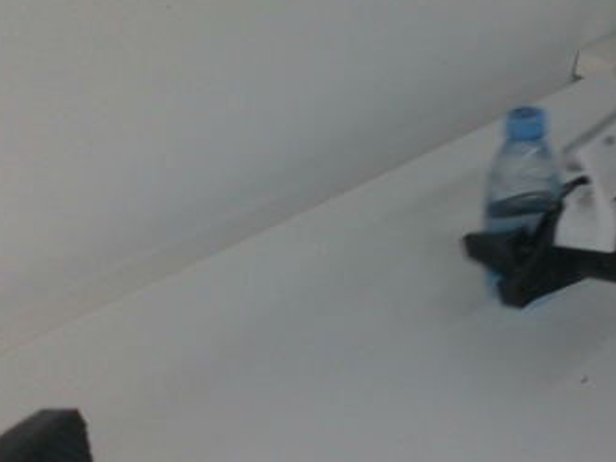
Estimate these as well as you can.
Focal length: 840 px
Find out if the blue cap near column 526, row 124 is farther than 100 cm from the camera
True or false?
False

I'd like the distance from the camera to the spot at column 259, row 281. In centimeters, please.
Estimated at 70 cm.

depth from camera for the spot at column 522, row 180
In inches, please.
It's roughly 25 in from the lens.

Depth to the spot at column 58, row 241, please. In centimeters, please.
Estimated at 69 cm.

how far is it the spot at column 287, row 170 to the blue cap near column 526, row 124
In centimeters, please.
Around 27 cm.

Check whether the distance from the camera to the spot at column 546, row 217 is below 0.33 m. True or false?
False

